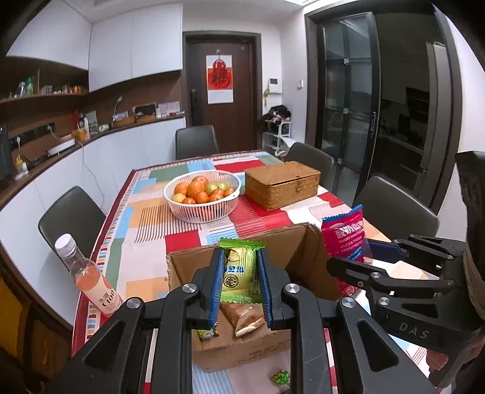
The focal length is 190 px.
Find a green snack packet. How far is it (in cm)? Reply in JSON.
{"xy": [241, 270], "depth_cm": 11.0}
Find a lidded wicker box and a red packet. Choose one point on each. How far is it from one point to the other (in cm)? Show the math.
Lidded wicker box: pixel (282, 185), depth: about 57.4 cm
Red packet: pixel (344, 233), depth: about 13.1 cm
Offset across the image: about 10.0 cm
Depth offset = 57.4 - 13.1 = 44.3 cm
Distance = sqrt(offset across the image^2 + depth offset^2) = sqrt(10.0^2 + 44.3^2) = 45.4 cm
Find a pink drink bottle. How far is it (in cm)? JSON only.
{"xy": [88, 279], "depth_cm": 22.3}
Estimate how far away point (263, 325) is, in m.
0.276
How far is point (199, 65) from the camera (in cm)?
178.7
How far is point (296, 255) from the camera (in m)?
0.333
